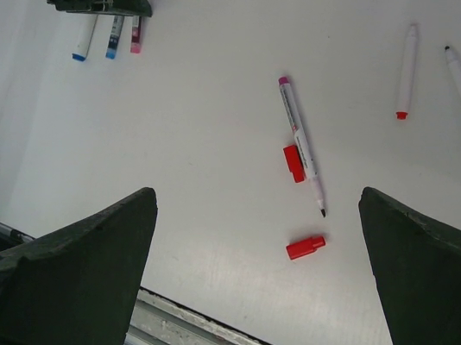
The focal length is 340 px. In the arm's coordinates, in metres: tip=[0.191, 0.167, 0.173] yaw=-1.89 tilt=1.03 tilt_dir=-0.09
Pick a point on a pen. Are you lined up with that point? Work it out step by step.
Pen: at (312, 174)
Going straight down, the gripper lands at: (322, 188)
Error right in the picture ≈ -0.009 m
Error up in the picture ≈ 0.013 m
Picture right, in the arm's axes = (cos(yaw), sin(yaw)) = (cos(-1.89), sin(-1.89)) = (-0.314, -0.949)
Picture up, in the arm's axes = (-sin(yaw), cos(yaw)) = (0.949, -0.314)
Move = error right × picture right + error up × picture up = -0.009 × (-0.314, -0.949) + 0.013 × (0.949, -0.314) = (0.015, 0.004) m
Target = tip + move = (0.191, 0.167) + (0.015, 0.004) = (0.206, 0.171) m
Length of the move = √(0.015² + 0.004²) = 0.016 m
Lined up (within 0.02 m)? 0.016 < 0.02, so yes
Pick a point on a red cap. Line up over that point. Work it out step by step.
Red cap: at (307, 246)
Going straight down, the gripper lands at: (322, 188)
Error right in the picture ≈ -0.012 m
Error up in the picture ≈ -0.050 m
Picture right, in the arm's axes = (cos(yaw), sin(yaw)) = (cos(-1.89), sin(-1.89)) = (-0.314, -0.949)
Picture up, in the arm's axes = (-sin(yaw), cos(yaw)) = (0.949, -0.314)
Move = error right × picture right + error up × picture up = -0.012 × (-0.314, -0.949) + (-0.050) × (0.949, -0.314) = (-0.044, 0.027) m
Target = tip + move = (0.191, 0.167) + (-0.044, 0.027) = (0.147, 0.194) m
Length of the move = √((-0.044)² + 0.027²) = 0.052 m
Lined up already (within 0.02 m)? 0.052 ≥ 0.02, so no
